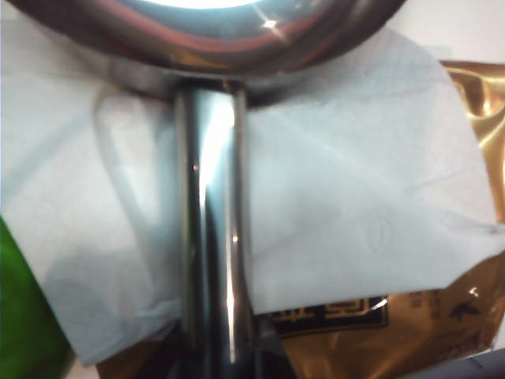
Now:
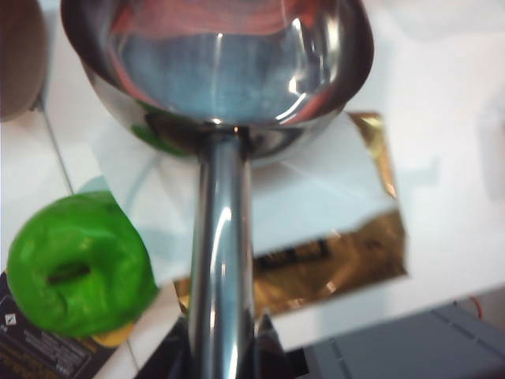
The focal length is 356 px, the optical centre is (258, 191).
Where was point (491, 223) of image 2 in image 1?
out of view
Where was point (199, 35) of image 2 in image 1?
out of view
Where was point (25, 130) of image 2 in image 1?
out of view
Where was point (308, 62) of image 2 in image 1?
out of view
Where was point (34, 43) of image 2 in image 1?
out of view
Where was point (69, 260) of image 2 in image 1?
out of view
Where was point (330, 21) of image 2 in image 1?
out of view
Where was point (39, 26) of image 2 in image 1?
out of view
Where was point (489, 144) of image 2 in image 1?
out of view
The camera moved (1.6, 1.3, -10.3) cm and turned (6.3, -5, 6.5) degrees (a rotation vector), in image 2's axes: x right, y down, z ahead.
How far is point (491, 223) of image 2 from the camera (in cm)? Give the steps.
Same point in image 1: out of view, so can't triangulate
Depth ~ 28.3 cm
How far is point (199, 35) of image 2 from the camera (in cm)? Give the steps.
Same point in image 1: out of view, so can't triangulate
Depth ~ 17.9 cm
